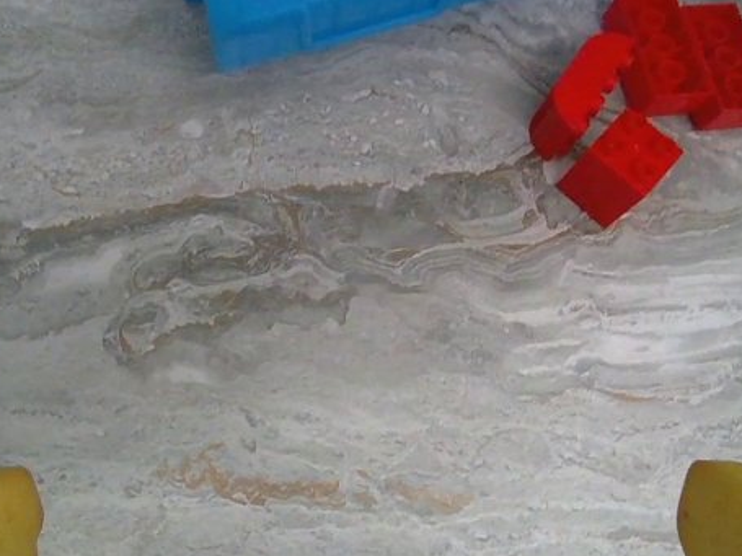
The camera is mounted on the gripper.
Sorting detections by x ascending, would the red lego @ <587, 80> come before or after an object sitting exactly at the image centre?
after
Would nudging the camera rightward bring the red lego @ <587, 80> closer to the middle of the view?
yes
